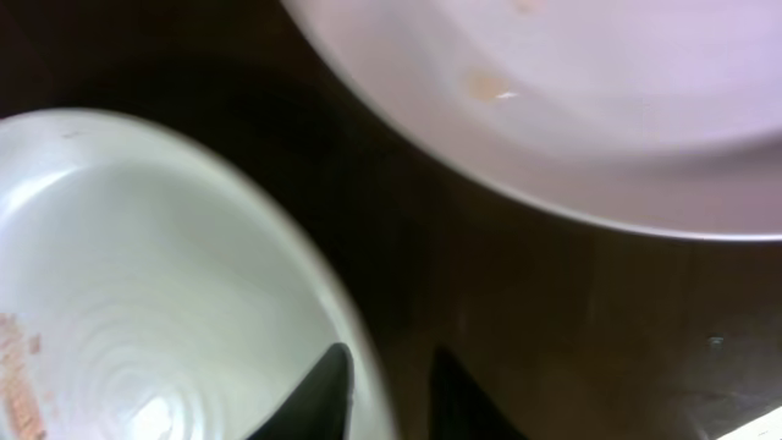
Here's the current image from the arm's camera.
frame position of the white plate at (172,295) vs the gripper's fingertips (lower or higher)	higher
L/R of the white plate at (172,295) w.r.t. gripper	left
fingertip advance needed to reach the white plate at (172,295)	3 centimeters
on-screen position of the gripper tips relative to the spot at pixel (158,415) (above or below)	above
